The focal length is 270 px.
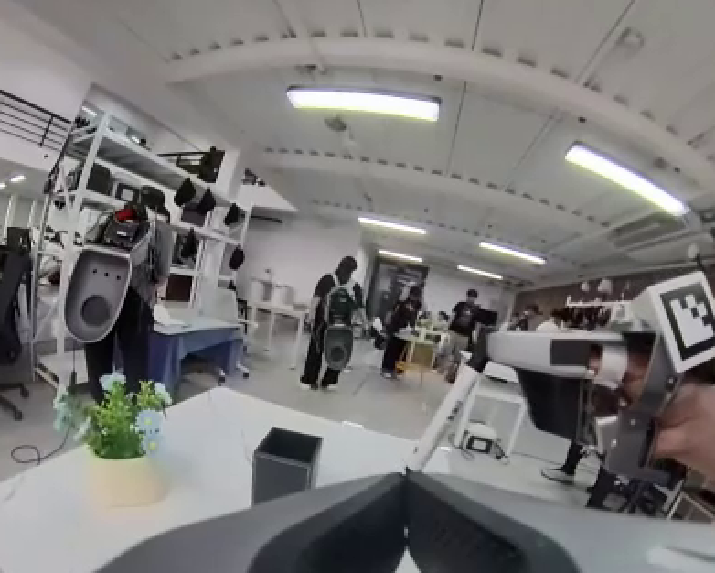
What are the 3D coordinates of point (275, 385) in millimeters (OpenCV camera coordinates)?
(-891, 1016, 2763)

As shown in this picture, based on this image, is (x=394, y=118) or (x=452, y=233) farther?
(x=452, y=233)

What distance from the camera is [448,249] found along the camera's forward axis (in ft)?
14.695

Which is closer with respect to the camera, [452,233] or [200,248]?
[200,248]

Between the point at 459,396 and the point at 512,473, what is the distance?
234.9 cm

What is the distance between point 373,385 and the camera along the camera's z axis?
3.478 metres

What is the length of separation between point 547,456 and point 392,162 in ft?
12.609

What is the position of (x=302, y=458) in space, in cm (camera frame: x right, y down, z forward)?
(-9.9, 28.2, 40.4)

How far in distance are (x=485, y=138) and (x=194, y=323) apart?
300.9 centimetres

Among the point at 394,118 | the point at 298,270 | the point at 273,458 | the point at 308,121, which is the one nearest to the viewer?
the point at 273,458

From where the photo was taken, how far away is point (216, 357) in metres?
2.183

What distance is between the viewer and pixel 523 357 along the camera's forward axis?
174 mm

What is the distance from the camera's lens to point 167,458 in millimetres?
404

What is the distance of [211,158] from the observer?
6411 millimetres

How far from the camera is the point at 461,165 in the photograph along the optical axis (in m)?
3.072

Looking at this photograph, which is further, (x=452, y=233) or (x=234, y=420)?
(x=452, y=233)

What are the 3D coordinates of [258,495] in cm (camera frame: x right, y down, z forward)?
(-15.5, 29.5, 32.5)

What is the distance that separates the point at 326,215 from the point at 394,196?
1.253 m

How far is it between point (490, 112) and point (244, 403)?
2.686m

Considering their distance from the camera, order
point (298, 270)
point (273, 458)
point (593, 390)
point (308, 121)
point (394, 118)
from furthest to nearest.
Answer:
point (298, 270) > point (308, 121) > point (394, 118) > point (273, 458) > point (593, 390)

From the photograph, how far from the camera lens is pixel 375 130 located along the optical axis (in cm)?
289.2

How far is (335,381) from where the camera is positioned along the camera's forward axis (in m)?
3.104

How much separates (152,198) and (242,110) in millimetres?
1503
